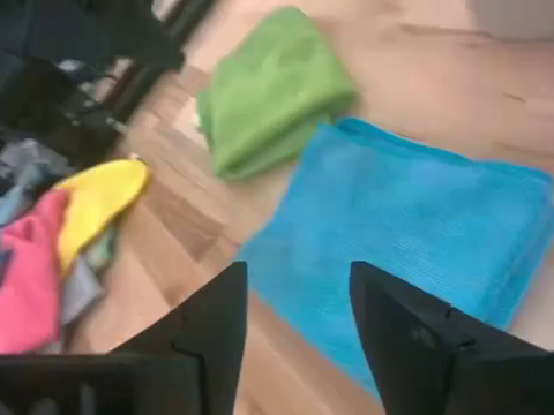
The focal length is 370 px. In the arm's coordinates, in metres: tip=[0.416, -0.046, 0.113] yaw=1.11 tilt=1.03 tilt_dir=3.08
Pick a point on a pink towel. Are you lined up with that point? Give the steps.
Pink towel: pixel (20, 323)
Going straight down, the gripper lands at: (410, 348)
Gap right in the picture ≈ -0.347 m
Gap up in the picture ≈ 0.050 m
Picture right, in the arm's axes = (cos(yaw), sin(yaw)) = (cos(1.11), sin(1.11)) = (0.445, 0.896)
Picture up, in the arm's axes = (-sin(yaw), cos(yaw)) = (-0.896, 0.445)
Move = gap right * picture right + gap up * picture up = -0.347 * (0.445, 0.896) + 0.050 * (-0.896, 0.445) = (-0.199, -0.289) m
New position = tip + move = (0.416, -0.046) + (-0.199, -0.289) = (0.217, -0.335) m
Length of the move = sqrt((-0.199)^2 + (-0.289)^2) = 0.351 m
Lined up (within 0.02 m)? 0.351 >= 0.02, so no
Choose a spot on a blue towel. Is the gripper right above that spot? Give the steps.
Blue towel: pixel (409, 208)
Going straight down, the gripper lands at: (410, 348)
Gap right in the picture ≈ 0.019 m
Gap up in the picture ≈ 0.073 m
Picture right, in the arm's axes = (cos(yaw), sin(yaw)) = (cos(1.11), sin(1.11)) = (0.445, 0.896)
Picture up, in the arm's axes = (-sin(yaw), cos(yaw)) = (-0.896, 0.445)
Move = gap right * picture right + gap up * picture up = 0.019 * (0.445, 0.896) + 0.073 * (-0.896, 0.445) = (-0.057, 0.050) m
New position = tip + move = (0.416, -0.046) + (-0.057, 0.050) = (0.359, 0.004) m
Length of the move = sqrt((-0.057)^2 + 0.050^2) = 0.076 m
Lined up (within 0.02 m)? 0.076 >= 0.02, so no
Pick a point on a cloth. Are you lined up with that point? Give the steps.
Cloth: pixel (278, 90)
Going straight down, the gripper lands at: (410, 348)
Gap right in the picture ≈ -0.062 m
Gap up in the picture ≈ 0.216 m
Picture right, in the arm's axes = (cos(yaw), sin(yaw)) = (cos(1.11), sin(1.11)) = (0.445, 0.896)
Picture up, in the arm's axes = (-sin(yaw), cos(yaw)) = (-0.896, 0.445)
Move = gap right * picture right + gap up * picture up = -0.062 * (0.445, 0.896) + 0.216 * (-0.896, 0.445) = (-0.221, 0.041) m
New position = tip + move = (0.416, -0.046) + (-0.221, 0.041) = (0.195, -0.005) m
Length of the move = sqrt((-0.221)^2 + 0.041^2) = 0.225 m
Lined up (within 0.02 m)? 0.225 >= 0.02, so no
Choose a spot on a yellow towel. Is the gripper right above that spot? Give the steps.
Yellow towel: pixel (104, 188)
Going straight down, the gripper lands at: (410, 348)
Gap right in the picture ≈ -0.302 m
Gap up in the picture ≈ 0.205 m
Picture right, in the arm's axes = (cos(yaw), sin(yaw)) = (cos(1.11), sin(1.11)) = (0.445, 0.896)
Picture up, in the arm's axes = (-sin(yaw), cos(yaw)) = (-0.896, 0.445)
Move = gap right * picture right + gap up * picture up = -0.302 * (0.445, 0.896) + 0.205 * (-0.896, 0.445) = (-0.318, -0.179) m
New position = tip + move = (0.416, -0.046) + (-0.318, -0.179) = (0.098, -0.225) m
Length of the move = sqrt((-0.318)^2 + (-0.179)^2) = 0.365 m
Lined up (within 0.02 m)? 0.365 >= 0.02, so no
